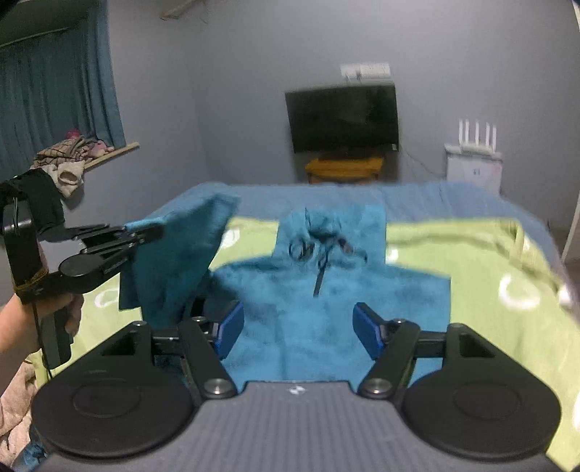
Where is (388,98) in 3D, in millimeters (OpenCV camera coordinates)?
(628, -978, 1533)

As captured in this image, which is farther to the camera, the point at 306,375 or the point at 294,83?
the point at 294,83

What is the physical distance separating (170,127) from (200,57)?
0.789 metres

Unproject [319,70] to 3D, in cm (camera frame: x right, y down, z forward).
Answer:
(19.5, -135.7, 177.2)

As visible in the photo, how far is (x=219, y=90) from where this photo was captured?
87.10 inches

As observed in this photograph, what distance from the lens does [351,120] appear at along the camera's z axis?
1.720m

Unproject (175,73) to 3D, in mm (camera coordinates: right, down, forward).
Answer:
(-1237, -1780, 2178)

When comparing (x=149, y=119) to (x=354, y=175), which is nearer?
(x=354, y=175)

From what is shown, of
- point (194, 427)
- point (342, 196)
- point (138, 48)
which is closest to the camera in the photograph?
point (194, 427)

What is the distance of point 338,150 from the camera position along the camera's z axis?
189.5 cm

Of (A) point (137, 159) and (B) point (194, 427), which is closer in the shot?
(B) point (194, 427)

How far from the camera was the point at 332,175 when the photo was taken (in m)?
1.747

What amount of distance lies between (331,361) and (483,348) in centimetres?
42.8

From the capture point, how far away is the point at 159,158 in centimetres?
226.3

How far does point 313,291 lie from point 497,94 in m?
1.868

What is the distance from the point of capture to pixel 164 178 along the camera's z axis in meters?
2.337

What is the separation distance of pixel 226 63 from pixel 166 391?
271.2 cm

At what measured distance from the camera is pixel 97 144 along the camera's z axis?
5.798 feet

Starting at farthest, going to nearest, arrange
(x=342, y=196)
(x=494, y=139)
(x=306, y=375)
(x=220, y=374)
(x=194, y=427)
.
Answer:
(x=494, y=139) > (x=342, y=196) > (x=306, y=375) > (x=220, y=374) > (x=194, y=427)

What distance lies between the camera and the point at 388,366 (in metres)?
0.064

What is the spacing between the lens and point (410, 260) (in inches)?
25.25

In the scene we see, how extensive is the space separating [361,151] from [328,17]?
1.128 meters

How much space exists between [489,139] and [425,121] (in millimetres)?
497
